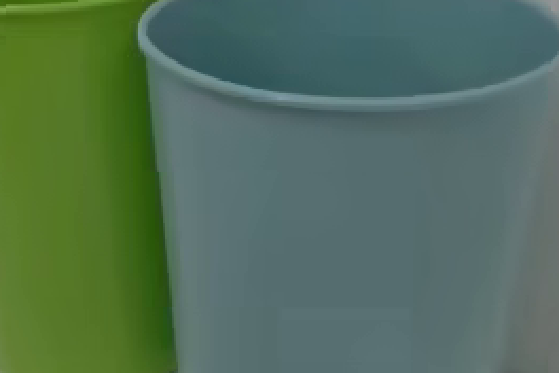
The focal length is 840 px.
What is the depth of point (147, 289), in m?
0.436
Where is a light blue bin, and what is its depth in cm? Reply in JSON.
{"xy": [344, 257], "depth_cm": 28.8}
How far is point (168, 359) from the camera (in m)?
0.467
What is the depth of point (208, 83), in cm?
27.2
